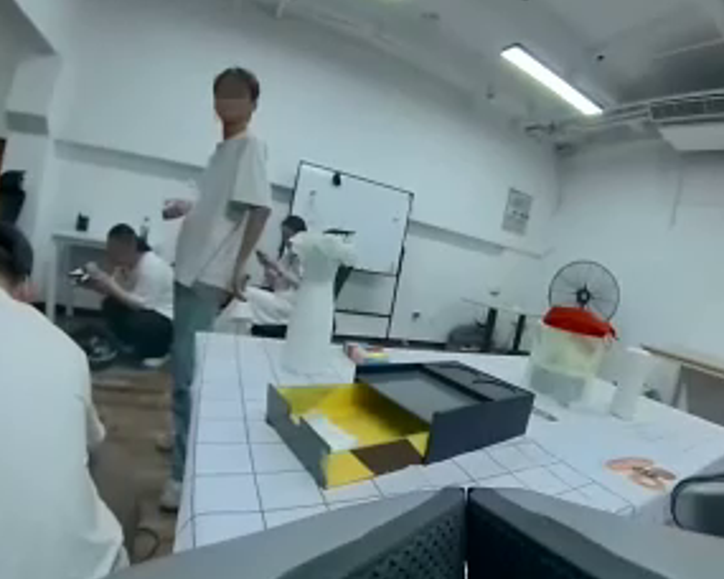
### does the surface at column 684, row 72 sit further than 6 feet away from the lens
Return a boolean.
true

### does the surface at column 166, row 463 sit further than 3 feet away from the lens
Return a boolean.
true

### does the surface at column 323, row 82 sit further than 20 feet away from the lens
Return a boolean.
false

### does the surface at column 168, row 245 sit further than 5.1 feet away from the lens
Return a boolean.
true

